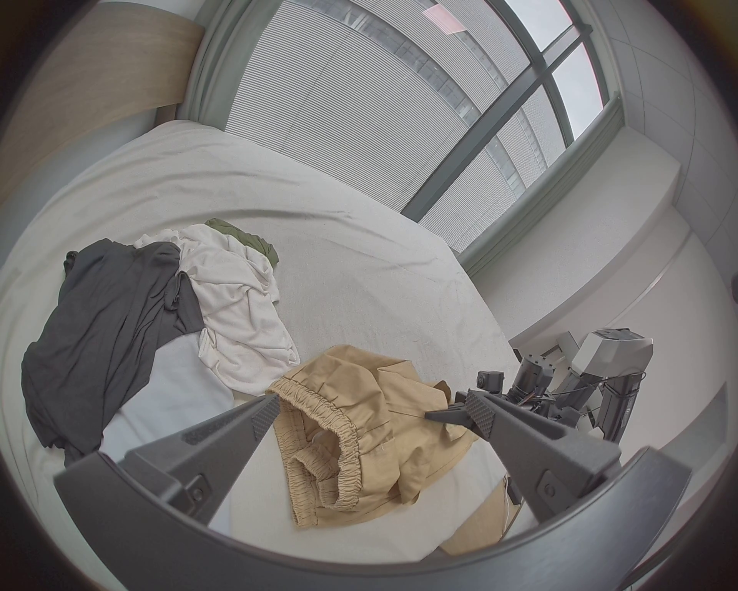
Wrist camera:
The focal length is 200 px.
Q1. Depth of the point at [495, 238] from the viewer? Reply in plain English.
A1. 1.627 meters, roughly.

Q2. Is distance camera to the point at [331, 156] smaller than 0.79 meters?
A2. no

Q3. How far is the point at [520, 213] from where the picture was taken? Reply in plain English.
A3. The point at [520, 213] sits about 1.441 meters away.

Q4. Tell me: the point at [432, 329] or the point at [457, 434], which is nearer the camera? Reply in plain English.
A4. the point at [457, 434]

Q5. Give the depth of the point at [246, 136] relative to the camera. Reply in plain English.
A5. Estimated at 0.778 meters.

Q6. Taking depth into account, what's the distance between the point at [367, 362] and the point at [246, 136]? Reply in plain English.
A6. It's about 1.245 meters.

